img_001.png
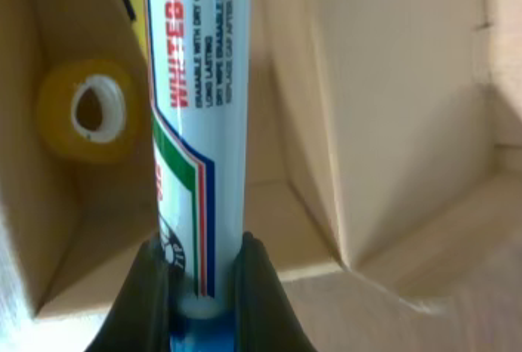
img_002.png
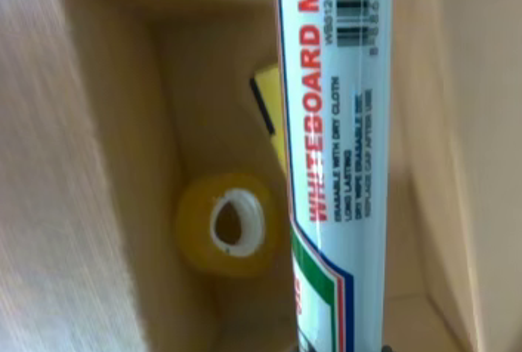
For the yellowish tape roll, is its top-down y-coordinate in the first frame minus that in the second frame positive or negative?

negative

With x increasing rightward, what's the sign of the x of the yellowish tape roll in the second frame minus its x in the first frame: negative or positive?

positive

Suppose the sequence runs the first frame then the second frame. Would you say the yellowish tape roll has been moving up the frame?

no

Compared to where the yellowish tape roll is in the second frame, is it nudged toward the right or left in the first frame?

left

